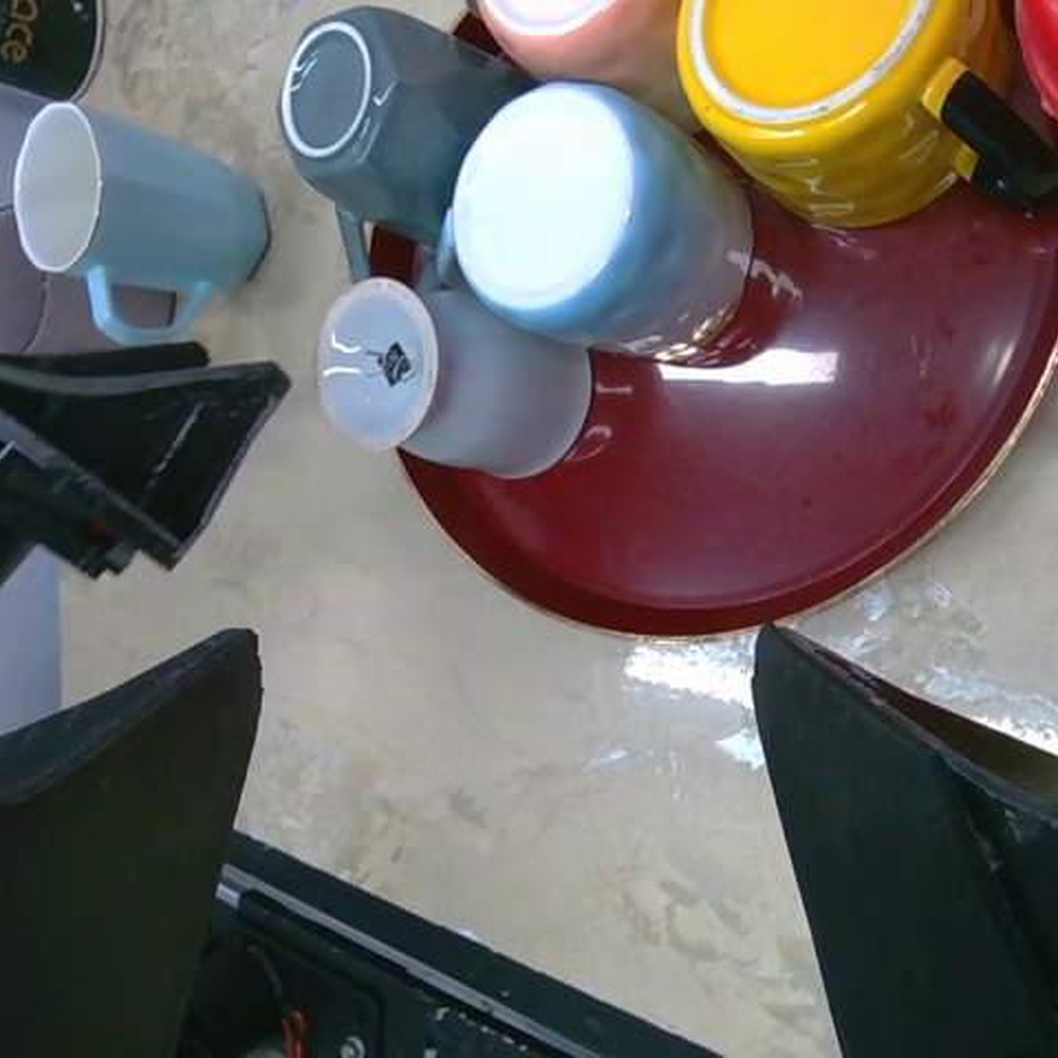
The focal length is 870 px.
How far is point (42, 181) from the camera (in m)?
0.448
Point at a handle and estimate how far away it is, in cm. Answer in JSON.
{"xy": [1015, 166], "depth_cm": 25.0}
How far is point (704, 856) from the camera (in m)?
0.374
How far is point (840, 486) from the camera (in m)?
0.328
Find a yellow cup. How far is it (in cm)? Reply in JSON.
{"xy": [858, 104], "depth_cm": 23.6}
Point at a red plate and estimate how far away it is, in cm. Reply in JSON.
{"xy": [726, 497], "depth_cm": 35.5}
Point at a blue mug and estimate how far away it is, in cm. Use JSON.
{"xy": [120, 203], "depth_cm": 41.4}
